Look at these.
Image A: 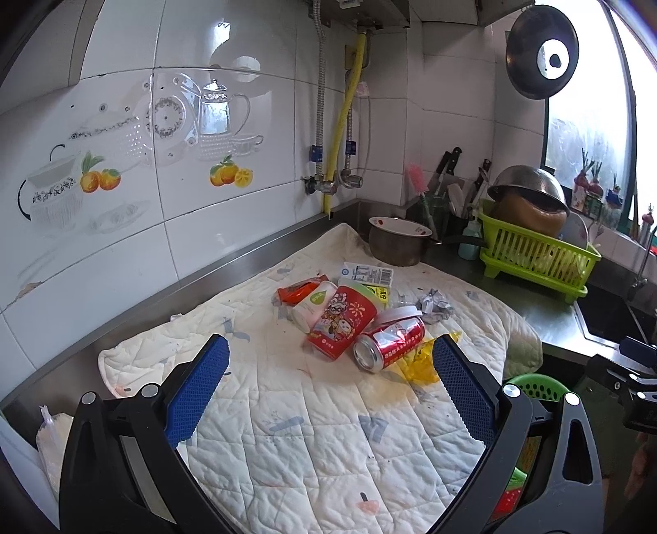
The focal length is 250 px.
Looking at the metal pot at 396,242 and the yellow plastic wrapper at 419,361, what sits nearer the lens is the yellow plastic wrapper.
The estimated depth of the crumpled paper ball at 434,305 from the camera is 17.8 inches.
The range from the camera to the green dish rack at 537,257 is 20.8 inches.
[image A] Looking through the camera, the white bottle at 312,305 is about 16.8 inches away.
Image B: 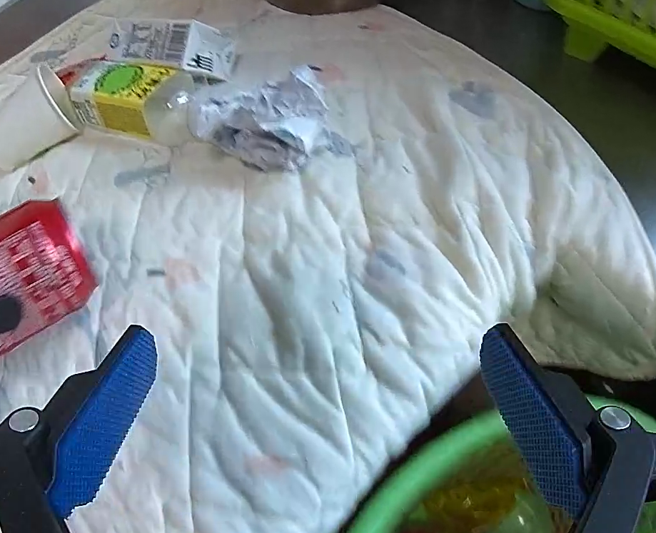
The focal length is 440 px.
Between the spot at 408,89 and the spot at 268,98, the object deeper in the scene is the spot at 408,89.
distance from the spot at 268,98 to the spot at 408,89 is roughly 4.8 inches
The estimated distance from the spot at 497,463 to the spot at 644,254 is 8.8 inches.
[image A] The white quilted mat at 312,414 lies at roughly 11.8 inches from the camera.
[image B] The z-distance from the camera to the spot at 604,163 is 10.9 inches.
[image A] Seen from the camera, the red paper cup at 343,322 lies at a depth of 14.6 inches.
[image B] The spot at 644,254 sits 8.9 inches from the camera.
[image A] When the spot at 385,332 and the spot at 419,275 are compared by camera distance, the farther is the spot at 419,275.
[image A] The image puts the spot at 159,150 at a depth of 11.1 inches.
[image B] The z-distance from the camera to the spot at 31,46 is 14.4 inches.
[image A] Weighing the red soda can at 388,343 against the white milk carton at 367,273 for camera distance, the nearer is the red soda can.
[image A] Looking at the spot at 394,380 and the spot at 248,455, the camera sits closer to the spot at 248,455.
